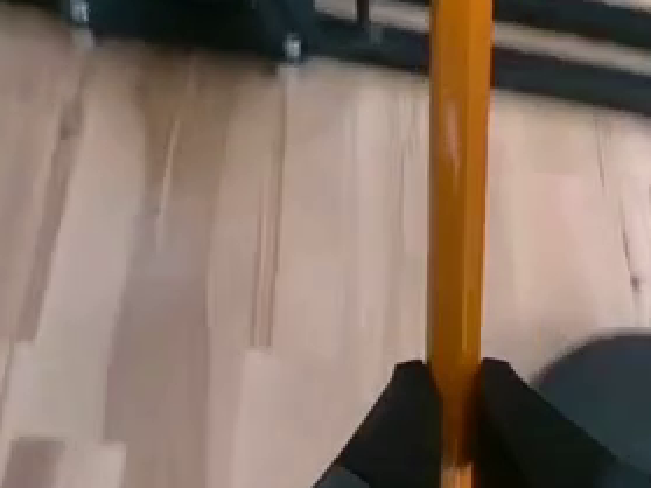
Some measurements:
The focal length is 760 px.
Distance from camera: which is greater, the spot at pixel (614, 3) or the spot at pixel (533, 323)? Use a full sentence. Between the spot at pixel (614, 3) and the spot at pixel (533, 323), the more distant from the lens is the spot at pixel (614, 3).
Which is the more faraway one, the spot at pixel (101, 370) or the spot at pixel (645, 45)? Use a full sentence. Of the spot at pixel (101, 370) and the spot at pixel (645, 45), the one with the larger depth is the spot at pixel (645, 45).
Now find how far the spot at pixel (645, 45) is from the spot at pixel (591, 10). Use a full sentence. Between the spot at pixel (591, 10) and the spot at pixel (645, 45), the distance is 42 millimeters.
Give the depth of the spot at pixel (15, 171) relative to the camera. Use a full sentence. The scene depth at the spot at pixel (15, 171) is 363 millimeters.
